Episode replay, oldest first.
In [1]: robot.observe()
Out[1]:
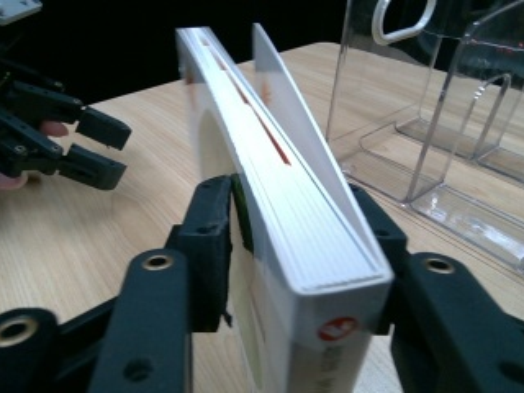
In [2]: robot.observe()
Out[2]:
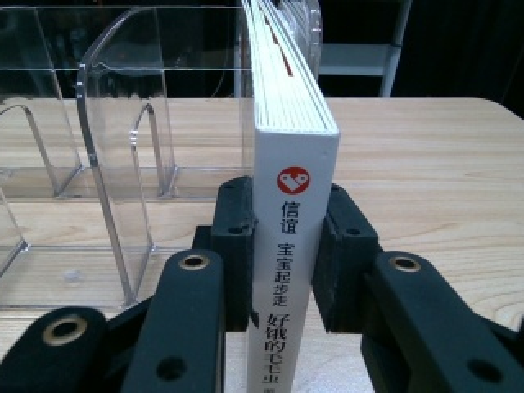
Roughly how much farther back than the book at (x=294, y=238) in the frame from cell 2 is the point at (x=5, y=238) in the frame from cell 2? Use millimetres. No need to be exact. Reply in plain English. Depth difference is 112 mm.
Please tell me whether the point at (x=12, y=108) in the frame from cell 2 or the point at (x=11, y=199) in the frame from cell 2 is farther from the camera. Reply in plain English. The point at (x=11, y=199) in the frame from cell 2 sits farther back.
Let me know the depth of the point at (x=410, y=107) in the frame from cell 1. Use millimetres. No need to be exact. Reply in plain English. About 357 mm from the camera.
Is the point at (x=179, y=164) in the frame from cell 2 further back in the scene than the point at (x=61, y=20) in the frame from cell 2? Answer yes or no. yes
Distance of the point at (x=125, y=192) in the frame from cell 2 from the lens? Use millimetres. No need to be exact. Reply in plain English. Maybe 162 mm.
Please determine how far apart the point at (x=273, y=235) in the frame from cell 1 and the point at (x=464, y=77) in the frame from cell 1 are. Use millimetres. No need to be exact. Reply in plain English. I get 194 mm.
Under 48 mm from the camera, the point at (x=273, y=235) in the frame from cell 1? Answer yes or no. no
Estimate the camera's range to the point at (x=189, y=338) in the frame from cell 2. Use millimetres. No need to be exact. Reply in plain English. The depth is 52 mm.
